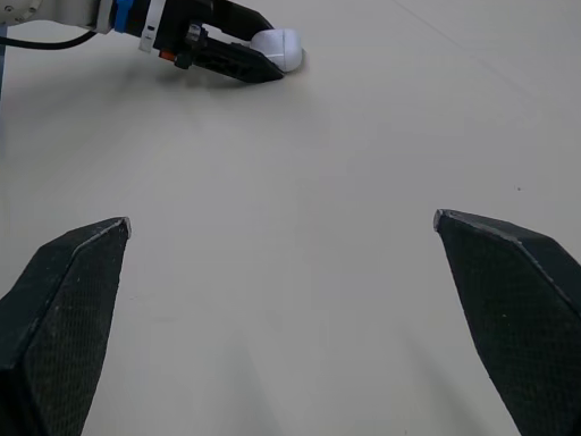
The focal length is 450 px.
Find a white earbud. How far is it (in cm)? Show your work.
Pixel: (280, 45)
Opposite edges: (262, 31), (301, 59)
Apparent span = √((301 − 262)² + (59 − 31)²) = 48 px
Actual span ≈ 4.2 cm
Depth = focal length × actual span / apparent span = 450 × 4.2 / 48 = 39.4 cm
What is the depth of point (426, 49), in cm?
39.8
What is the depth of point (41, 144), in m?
0.363
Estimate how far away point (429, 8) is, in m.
0.443
